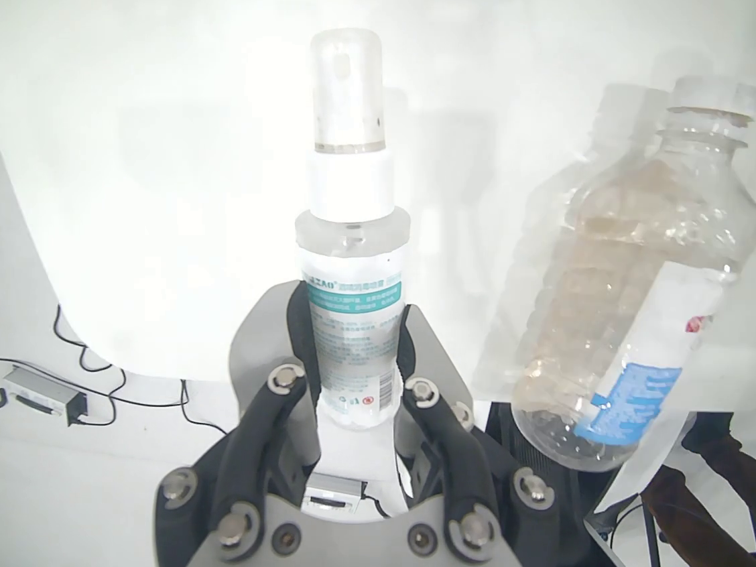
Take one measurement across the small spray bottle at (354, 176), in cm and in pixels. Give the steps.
Physical span ≈ 14.0 cm
Edge pixels: (342, 425), (362, 29)
Span in pixels = √((362 - 342)² + (425 - 29)²) = 397 px
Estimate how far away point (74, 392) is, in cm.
107.0
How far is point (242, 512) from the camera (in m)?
0.060
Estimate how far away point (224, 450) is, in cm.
8.1
